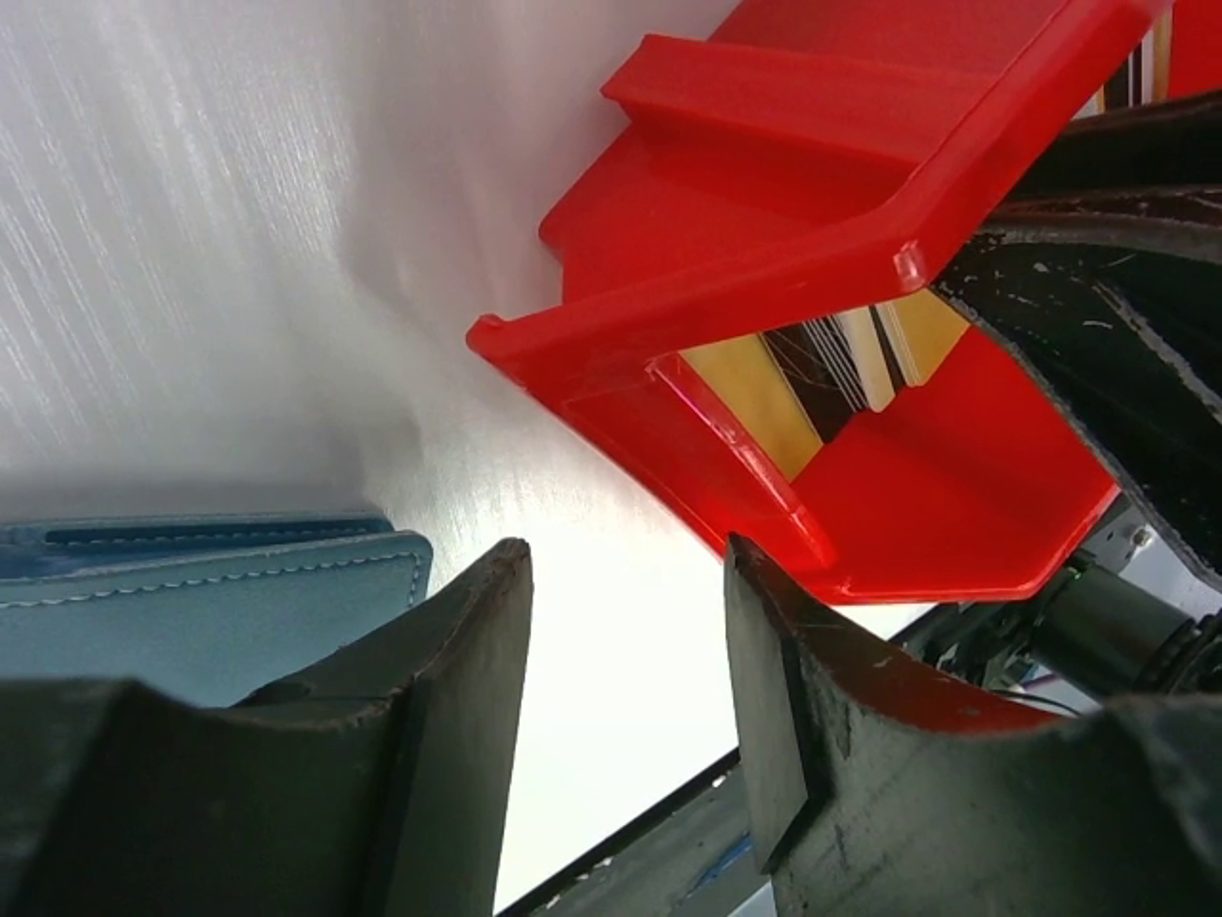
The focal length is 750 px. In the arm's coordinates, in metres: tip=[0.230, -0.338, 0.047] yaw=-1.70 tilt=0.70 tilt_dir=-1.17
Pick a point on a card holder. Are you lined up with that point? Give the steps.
Card holder: at (197, 606)
Where the gripper would land if lowered vertically: (542, 483)
Error right in the picture ≈ -0.073 m
Error up in the picture ≈ 0.012 m, after correcting for the viewing angle (in raw pixels, the point is below the landing spot)
Picture right, in the arm's axes = (cos(yaw), sin(yaw)) = (cos(-1.70), sin(-1.70)) = (-0.129, -0.992)
Picture up, in the arm's axes = (-sin(yaw), cos(yaw)) = (0.992, -0.129)
Move = error right · picture right + error up · picture up = -0.073 · (-0.129, -0.992) + 0.012 · (0.992, -0.129) = (0.021, 0.071) m
Goal = tip + move = (0.230, -0.338) + (0.021, 0.071) = (0.251, -0.267) m
Distance to move = √(0.021² + 0.071²) = 0.074 m
Lined up (within 0.02 m)? 0.074 ≥ 0.02, so no
